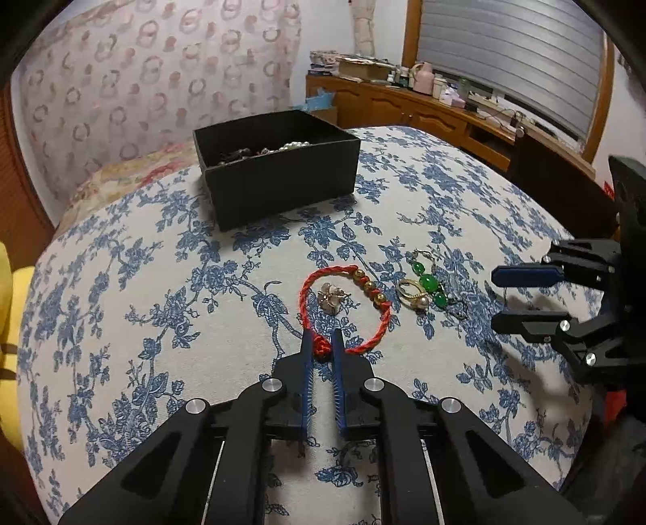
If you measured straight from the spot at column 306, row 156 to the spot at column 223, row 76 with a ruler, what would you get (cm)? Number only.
201.1
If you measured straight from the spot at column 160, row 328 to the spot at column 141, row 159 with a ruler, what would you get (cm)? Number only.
133.5
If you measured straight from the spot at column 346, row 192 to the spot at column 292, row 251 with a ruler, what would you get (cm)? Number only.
8.9
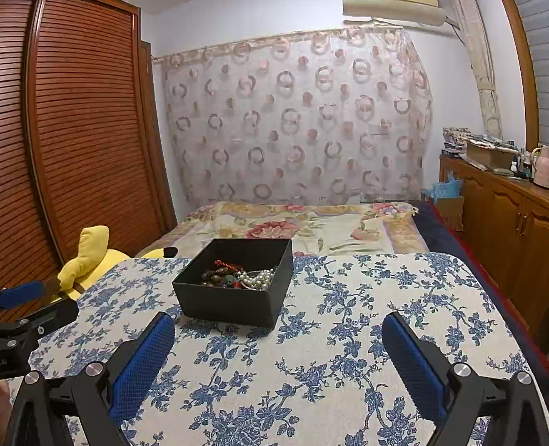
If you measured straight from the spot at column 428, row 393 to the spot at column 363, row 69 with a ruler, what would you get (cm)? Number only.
224.6
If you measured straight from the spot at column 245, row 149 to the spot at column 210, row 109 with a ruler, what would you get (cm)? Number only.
49.3
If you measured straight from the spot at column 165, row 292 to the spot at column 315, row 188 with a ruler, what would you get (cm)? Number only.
193.7
